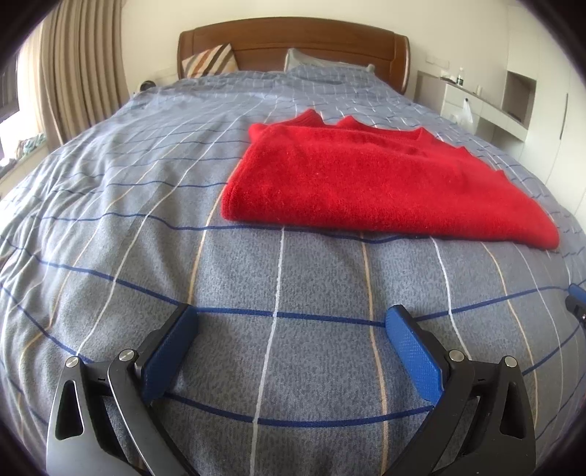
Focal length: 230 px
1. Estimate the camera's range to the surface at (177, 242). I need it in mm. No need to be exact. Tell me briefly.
Looking through the camera, the surface at (177, 242) is about 121 mm away.
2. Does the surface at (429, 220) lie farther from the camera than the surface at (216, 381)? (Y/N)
Y
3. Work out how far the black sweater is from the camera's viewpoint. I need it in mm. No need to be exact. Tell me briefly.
No black sweater in view, so I can't say.
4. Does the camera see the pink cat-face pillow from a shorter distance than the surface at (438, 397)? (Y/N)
This photo doesn't show any pink cat-face pillow.
